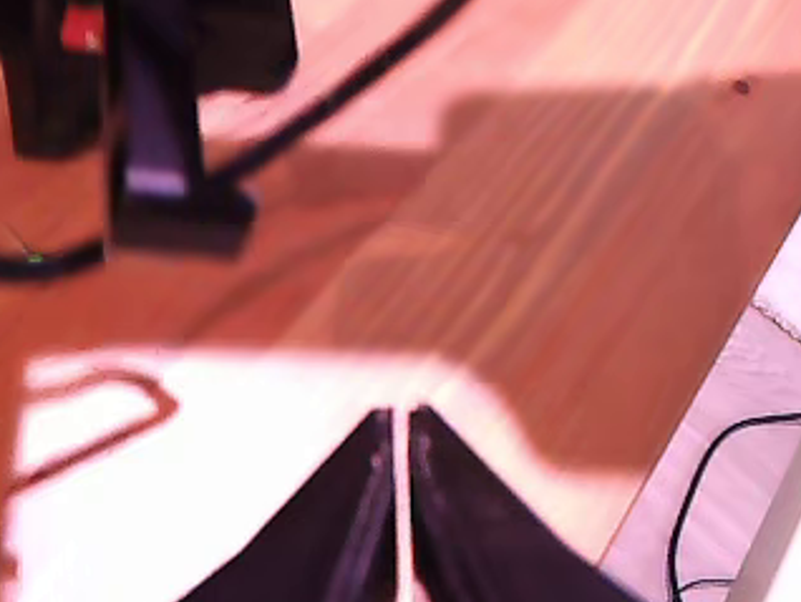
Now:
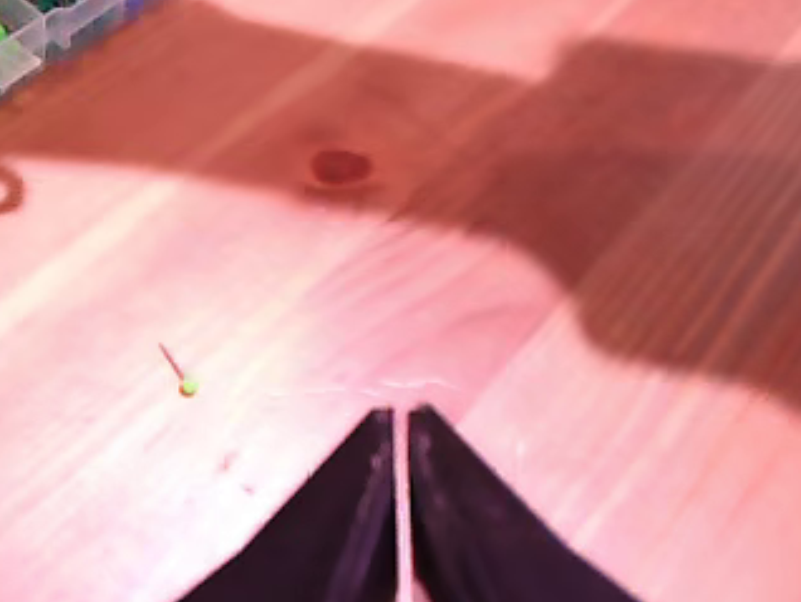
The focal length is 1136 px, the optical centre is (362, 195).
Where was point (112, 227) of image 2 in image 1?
out of view
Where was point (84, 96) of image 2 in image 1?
out of view
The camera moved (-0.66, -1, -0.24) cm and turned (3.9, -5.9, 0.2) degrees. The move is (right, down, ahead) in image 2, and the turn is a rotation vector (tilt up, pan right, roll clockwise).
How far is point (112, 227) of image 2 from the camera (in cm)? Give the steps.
Same point in image 1: out of view, so can't triangulate
Depth ≈ 26.6 cm
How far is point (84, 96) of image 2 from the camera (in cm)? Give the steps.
Same point in image 1: out of view, so can't triangulate
Depth ≈ 28.4 cm
